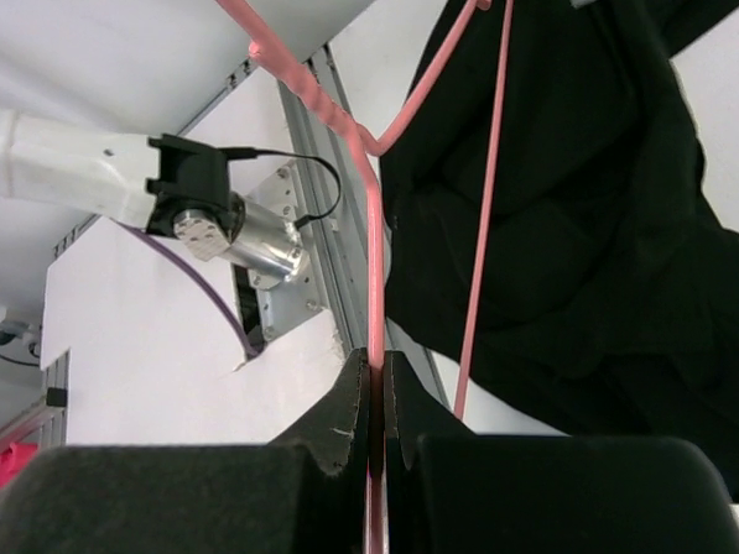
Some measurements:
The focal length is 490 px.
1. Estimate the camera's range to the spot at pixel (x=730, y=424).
Approx. 9.5 inches
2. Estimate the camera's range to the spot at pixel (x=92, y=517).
Approx. 1.2 inches
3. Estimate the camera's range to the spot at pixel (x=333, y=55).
Approx. 23.7 inches
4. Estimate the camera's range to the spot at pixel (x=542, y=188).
Approx. 12.2 inches
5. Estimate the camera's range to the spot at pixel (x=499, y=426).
Approx. 13.6 inches
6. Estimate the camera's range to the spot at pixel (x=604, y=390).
Approx. 11.0 inches
